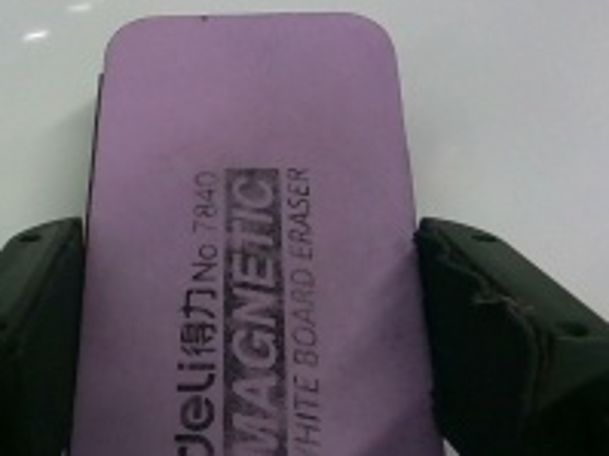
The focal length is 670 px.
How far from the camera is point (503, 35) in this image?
0.522ft

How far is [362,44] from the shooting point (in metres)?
0.10

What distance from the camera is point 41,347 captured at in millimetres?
70

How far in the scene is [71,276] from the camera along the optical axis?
8.1 cm

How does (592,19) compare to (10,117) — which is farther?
(592,19)

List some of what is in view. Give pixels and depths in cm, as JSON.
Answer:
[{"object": "purple magnetic whiteboard eraser", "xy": [258, 325], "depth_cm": 8.5}]

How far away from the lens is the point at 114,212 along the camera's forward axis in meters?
0.09

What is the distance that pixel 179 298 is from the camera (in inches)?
3.36

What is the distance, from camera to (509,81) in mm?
154

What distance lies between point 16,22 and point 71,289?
9.5 cm

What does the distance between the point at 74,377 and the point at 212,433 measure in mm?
19

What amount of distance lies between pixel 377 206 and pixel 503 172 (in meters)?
0.06

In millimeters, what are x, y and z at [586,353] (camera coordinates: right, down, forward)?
(27, 12, 70)

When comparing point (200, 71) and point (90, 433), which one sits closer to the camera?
point (90, 433)

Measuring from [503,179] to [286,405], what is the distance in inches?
3.18

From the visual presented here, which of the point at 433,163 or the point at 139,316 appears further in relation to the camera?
the point at 433,163

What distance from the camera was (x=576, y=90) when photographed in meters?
0.15

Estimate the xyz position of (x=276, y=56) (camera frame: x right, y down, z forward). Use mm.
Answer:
(-5, -26, 102)
